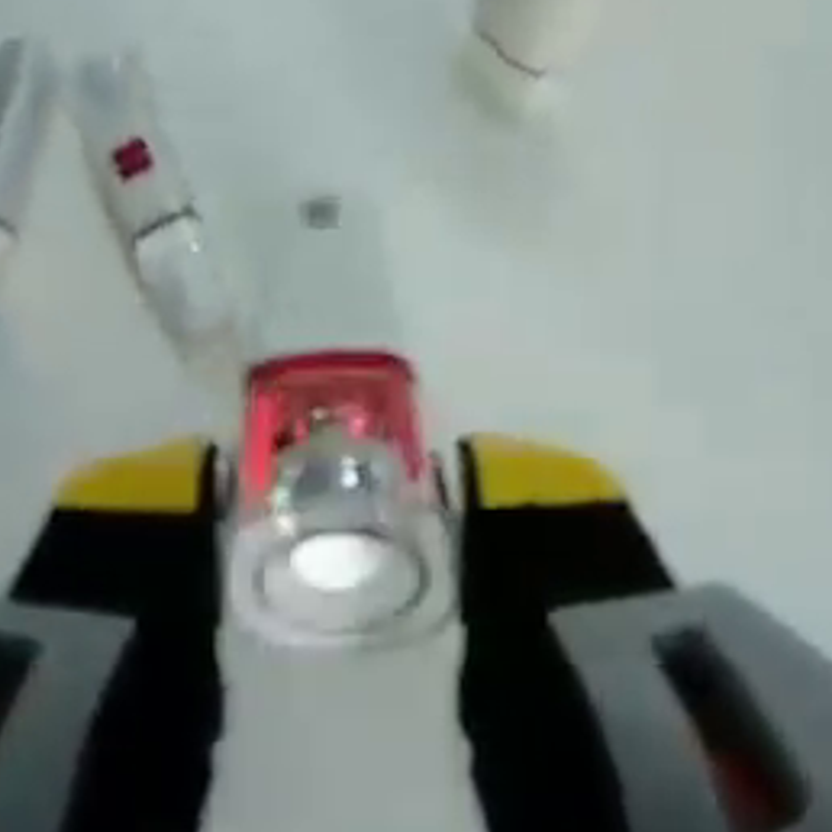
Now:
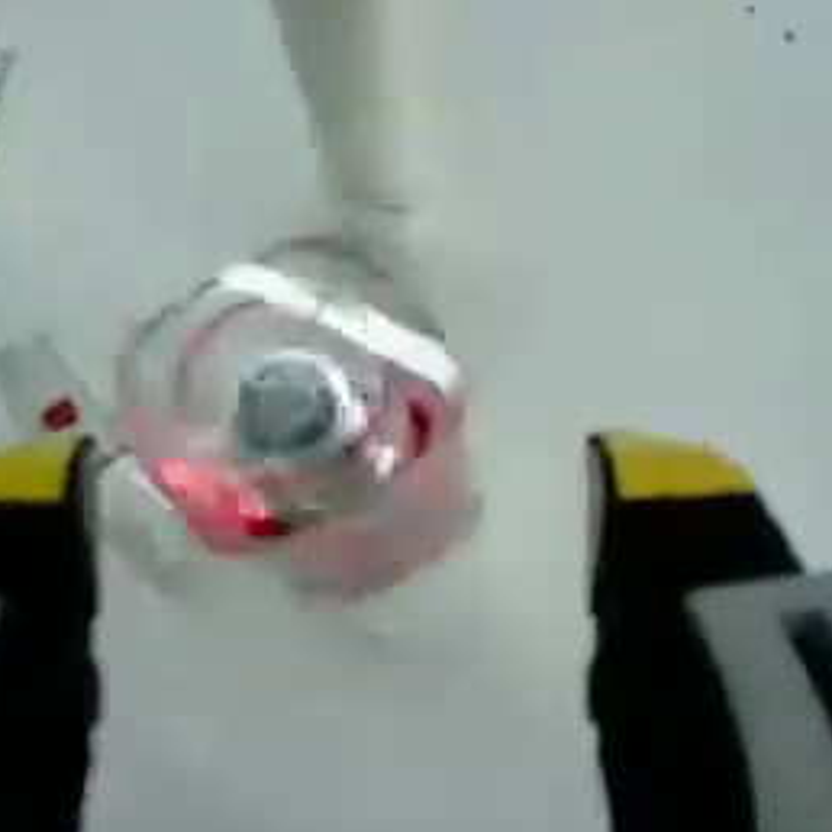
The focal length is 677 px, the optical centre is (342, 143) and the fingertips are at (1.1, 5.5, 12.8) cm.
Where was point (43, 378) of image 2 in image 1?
[123, 109]
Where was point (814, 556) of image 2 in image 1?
[685, 570]
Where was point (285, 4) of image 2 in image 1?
out of view
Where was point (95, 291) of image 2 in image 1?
[199, 29]
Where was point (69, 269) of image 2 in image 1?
out of view
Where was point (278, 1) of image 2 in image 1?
out of view
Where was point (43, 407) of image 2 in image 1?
[116, 144]
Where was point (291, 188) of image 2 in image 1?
out of view
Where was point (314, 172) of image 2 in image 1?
[466, 2]
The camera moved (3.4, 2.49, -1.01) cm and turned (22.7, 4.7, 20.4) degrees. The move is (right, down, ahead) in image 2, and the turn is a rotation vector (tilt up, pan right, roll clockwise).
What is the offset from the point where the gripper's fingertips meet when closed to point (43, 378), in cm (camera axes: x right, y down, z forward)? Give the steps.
In image 1: (123, 109)
Lens distortion: too large to triangulate
Estimated depth ≈ 24.1 cm
Right of the camera ≈ -12.0 cm
Down from the camera ≈ 9.5 cm
Offset = (right, down, depth) - fingertips = (-12.0, 9.5, 24.1) - (1.1, 5.5, 12.8) = (-13.1, 4.0, 11.3) cm
Between the fingers? no
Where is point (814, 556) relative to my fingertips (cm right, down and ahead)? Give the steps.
In image 1: (685, 570)
Lens distortion: too large to triangulate
Estimated depth ≈ 15.3 cm
Right of the camera ≈ 15.9 cm
Down from the camera ≈ 13.9 cm
Offset = (right, down, depth) - fingertips = (15.9, 13.9, 15.3) - (1.1, 5.5, 12.8) = (14.8, 8.4, 2.5) cm
Between the fingers? no
